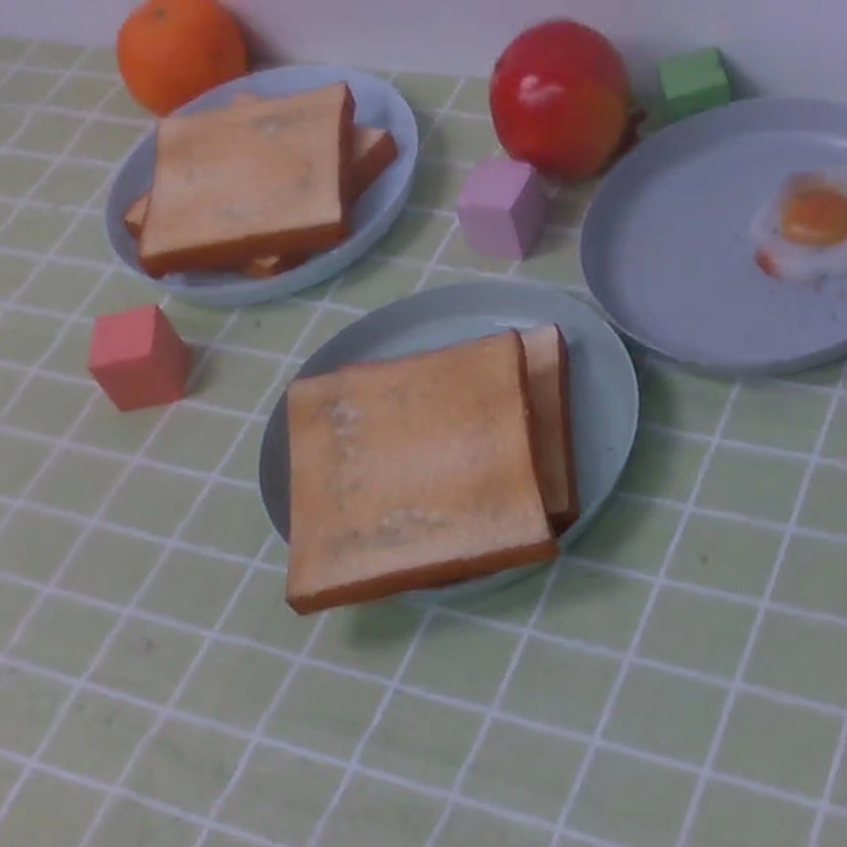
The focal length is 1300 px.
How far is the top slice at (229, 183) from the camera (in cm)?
71.0
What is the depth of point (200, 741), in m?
0.566
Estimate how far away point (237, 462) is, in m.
0.656
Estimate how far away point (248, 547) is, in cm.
62.4
